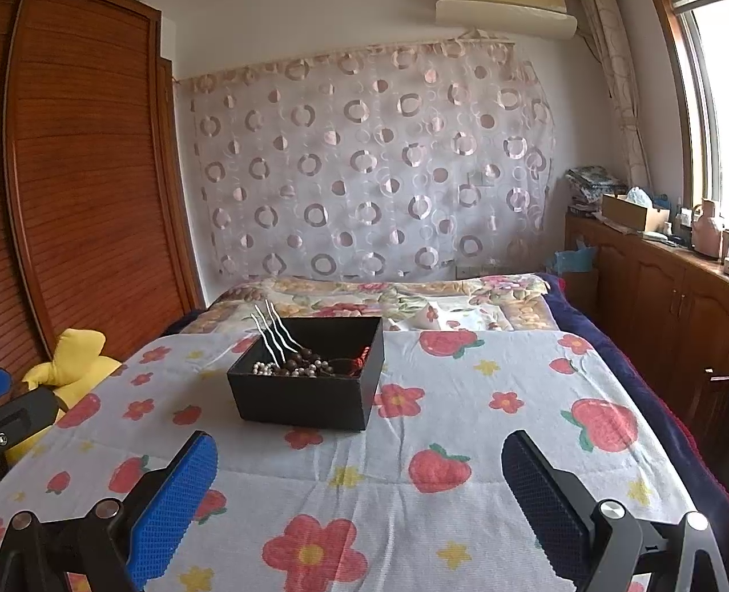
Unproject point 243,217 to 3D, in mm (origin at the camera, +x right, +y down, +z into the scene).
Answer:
(-770, -520, 2135)

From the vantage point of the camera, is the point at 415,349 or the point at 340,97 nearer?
the point at 415,349

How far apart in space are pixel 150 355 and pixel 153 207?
91.3 centimetres

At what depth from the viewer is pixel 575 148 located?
5.833 feet

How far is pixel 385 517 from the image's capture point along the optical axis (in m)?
0.202

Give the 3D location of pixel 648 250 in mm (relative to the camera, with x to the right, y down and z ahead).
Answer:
(1218, -240, 1141)

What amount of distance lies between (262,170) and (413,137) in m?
0.920

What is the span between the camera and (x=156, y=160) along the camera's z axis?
111.3cm

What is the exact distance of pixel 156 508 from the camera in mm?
61

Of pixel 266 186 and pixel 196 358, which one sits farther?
pixel 266 186

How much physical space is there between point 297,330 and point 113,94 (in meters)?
1.159

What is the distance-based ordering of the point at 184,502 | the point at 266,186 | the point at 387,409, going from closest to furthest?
the point at 184,502 → the point at 387,409 → the point at 266,186

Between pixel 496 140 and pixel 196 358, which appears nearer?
pixel 196 358

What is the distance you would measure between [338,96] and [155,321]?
1576 millimetres

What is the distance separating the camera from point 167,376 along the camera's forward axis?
1.327 feet

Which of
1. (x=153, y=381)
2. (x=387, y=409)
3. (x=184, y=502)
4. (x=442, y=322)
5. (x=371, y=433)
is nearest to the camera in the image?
(x=184, y=502)

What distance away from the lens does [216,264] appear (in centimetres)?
224.7

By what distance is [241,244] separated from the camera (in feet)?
7.193

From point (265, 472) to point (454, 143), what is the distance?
2.026 meters

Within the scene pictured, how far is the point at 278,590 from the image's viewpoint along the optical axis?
0.150 m

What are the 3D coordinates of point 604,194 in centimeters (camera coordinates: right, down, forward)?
(134.7, -61.7, 159.3)

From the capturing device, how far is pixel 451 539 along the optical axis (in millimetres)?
179

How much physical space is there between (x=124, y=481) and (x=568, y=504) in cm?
33.4
